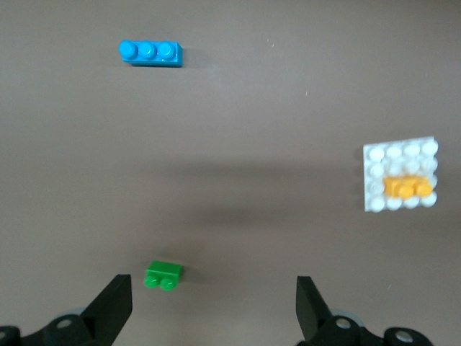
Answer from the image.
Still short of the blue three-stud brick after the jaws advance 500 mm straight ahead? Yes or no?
No
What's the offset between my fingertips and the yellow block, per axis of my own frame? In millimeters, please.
308 to the right, 15 up and 320 forward
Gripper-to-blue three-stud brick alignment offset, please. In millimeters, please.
146 to the left and 238 up
